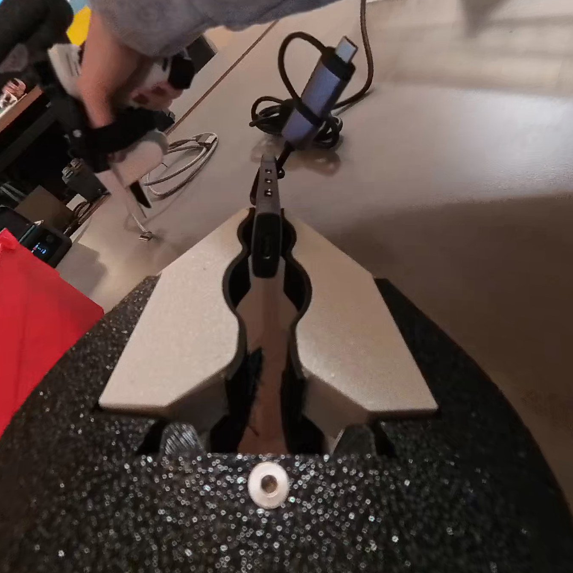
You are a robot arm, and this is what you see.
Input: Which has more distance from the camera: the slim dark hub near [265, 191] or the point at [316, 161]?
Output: Farther: the point at [316, 161]
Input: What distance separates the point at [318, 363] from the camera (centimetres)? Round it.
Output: Estimated at 7 cm.
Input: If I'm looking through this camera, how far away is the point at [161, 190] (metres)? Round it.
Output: The camera is 0.41 m from the point at [161, 190].
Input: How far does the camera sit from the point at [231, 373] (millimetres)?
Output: Approximately 73 mm.
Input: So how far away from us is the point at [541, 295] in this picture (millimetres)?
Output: The depth is 139 mm.
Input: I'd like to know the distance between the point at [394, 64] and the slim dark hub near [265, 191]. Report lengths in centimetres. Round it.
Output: approx 24 cm
